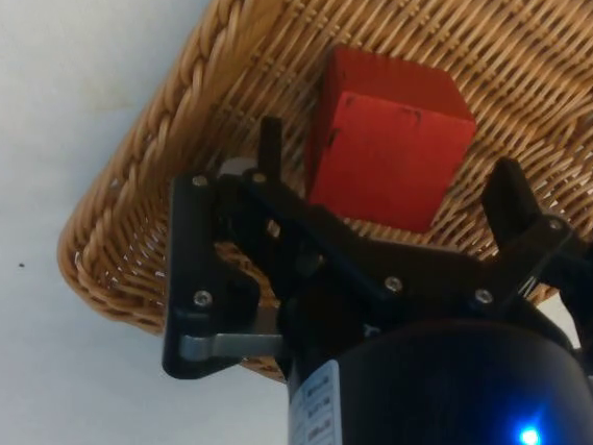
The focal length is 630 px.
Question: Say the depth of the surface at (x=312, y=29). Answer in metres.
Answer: 0.253 m

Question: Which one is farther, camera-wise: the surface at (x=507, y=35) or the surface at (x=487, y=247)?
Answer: the surface at (x=487, y=247)

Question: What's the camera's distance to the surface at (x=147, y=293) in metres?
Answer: 0.279 m

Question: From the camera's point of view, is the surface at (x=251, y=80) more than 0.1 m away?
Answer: yes

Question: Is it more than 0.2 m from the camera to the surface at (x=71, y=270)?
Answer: yes

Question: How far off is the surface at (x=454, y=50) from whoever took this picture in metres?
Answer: 0.259 m

